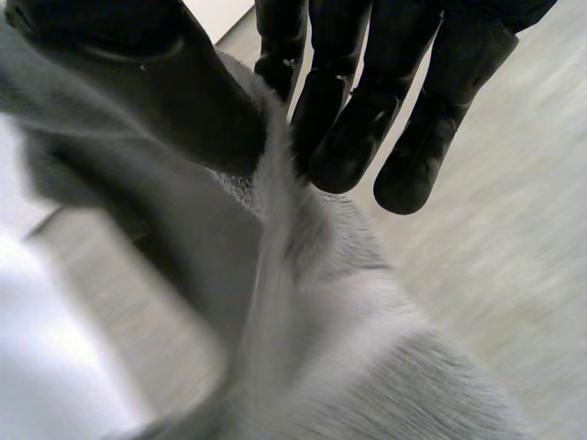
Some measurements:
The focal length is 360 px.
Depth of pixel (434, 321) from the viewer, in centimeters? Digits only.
55.6
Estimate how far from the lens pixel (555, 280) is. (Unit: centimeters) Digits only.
53.0
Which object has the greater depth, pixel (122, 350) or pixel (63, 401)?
pixel (122, 350)
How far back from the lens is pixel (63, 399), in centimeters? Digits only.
54.3
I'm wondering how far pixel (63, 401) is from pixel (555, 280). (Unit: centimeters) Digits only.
75.8
